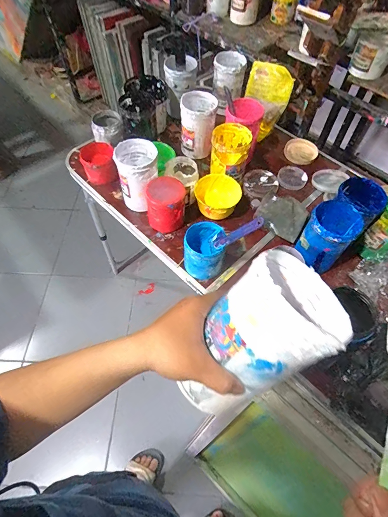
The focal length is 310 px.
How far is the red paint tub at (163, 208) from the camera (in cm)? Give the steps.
Endpoints: (165, 175), (165, 234)
Physical size ≈ 13.8 cm
Size in the image = 234 - 175 = 59 px
Depth = focal length × physical size / size in the image = 310 × 13.8 / 59 = 72.5 cm
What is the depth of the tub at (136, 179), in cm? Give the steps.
Endpoints: (134, 138), (136, 212)
Physical size ≈ 17.7 cm
Size in the image = √((136 - 134)² + (212 - 138)²) = 74 px
Depth = focal length × physical size / size in the image = 310 × 17.7 / 74 = 74.1 cm
